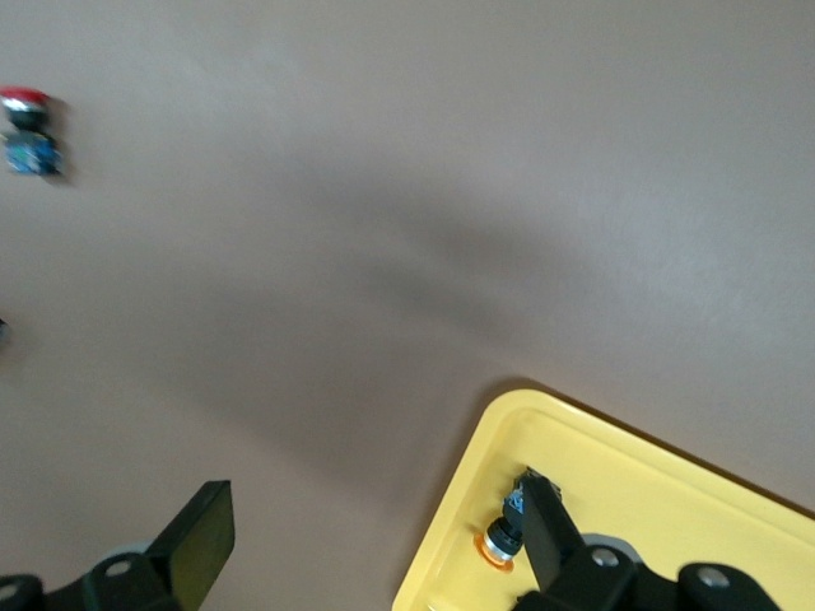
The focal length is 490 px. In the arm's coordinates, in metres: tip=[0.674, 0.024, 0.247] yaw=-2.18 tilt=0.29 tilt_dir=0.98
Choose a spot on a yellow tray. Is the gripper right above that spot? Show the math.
Yellow tray: pixel (629, 489)
Going straight down, the gripper lands at: (483, 343)
Offset right in the image ≈ 0.116 m
Offset up in the image ≈ -0.114 m
Image right, in the arm's axes = (cos(yaw), sin(yaw)) = (cos(-2.18), sin(-2.18)) = (-0.572, -0.820)
Image up, in the arm's axes = (-sin(yaw), cos(yaw)) = (0.820, -0.572)
Move = offset right × image right + offset up × image up = 0.116 × (-0.572, -0.820) + (-0.114) × (0.820, -0.572) = (-0.160, -0.030) m
Target = tip + move = (0.674, 0.024) + (-0.160, -0.030) = (0.514, -0.006) m
Distance to move = √((-0.160)² + (-0.030)²) = 0.163 m
Lined up (within 0.02 m)? 0.163 ≥ 0.02, so no
